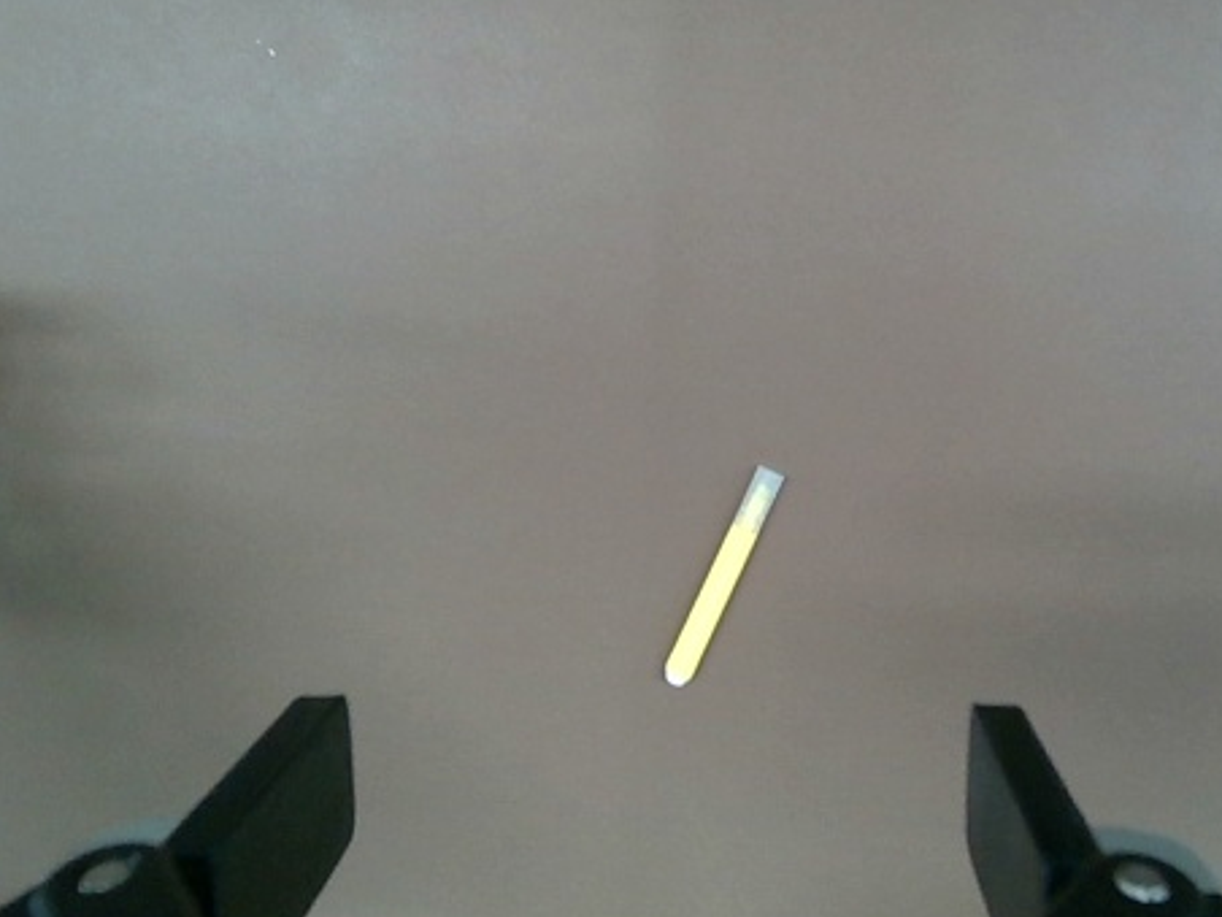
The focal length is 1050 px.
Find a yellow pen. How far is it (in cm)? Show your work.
Pixel: (725, 574)
Endpoints: (672, 685), (772, 472)
Size in the image = √((772 − 672)² + (685 − 472)²) = 235 px
True size ≈ 13.3 cm
Depth = focal length × true size ÷ size in the image = 1050 × 13.3 ÷ 235 = 59.4 cm
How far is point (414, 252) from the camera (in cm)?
56.6
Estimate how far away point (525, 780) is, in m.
0.595
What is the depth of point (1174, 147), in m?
0.561
